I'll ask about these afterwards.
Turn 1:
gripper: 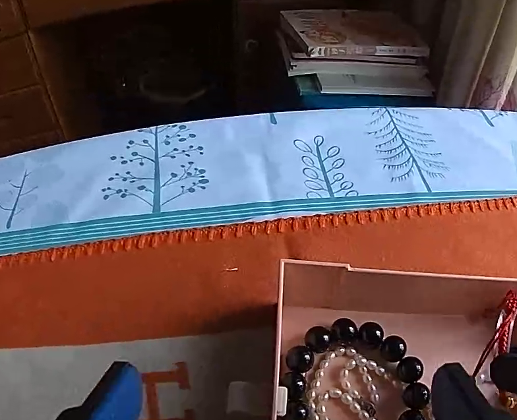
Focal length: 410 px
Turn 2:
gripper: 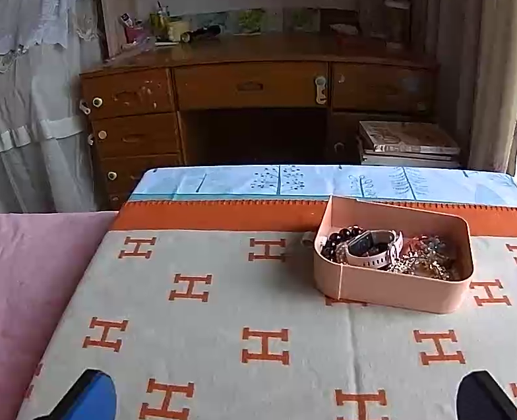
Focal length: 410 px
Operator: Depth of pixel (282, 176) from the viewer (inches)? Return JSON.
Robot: {"result_in": 25.6}
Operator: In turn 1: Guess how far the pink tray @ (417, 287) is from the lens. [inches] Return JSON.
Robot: {"result_in": 8.0}
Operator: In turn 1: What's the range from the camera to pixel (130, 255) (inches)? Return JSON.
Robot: {"result_in": 10.2}
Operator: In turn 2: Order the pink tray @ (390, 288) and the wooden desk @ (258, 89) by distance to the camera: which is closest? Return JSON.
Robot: {"result": "pink tray"}
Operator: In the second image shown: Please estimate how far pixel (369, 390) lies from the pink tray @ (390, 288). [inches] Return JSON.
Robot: {"result_in": 4.4}
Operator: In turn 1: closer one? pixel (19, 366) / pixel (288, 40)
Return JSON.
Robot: {"result": "pixel (19, 366)"}
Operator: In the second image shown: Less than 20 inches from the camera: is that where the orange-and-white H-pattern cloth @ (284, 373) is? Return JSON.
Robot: {"result": true}
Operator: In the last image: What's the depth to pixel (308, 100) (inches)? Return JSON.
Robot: {"result_in": 48.3}
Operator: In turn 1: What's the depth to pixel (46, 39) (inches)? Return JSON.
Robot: {"result_in": 33.6}
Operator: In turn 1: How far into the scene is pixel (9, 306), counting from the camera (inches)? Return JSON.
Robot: {"result_in": 9.2}
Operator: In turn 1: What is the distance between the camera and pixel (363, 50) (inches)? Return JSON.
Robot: {"result_in": 25.5}
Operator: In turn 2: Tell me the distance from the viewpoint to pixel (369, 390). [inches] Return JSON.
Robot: {"result_in": 12.6}
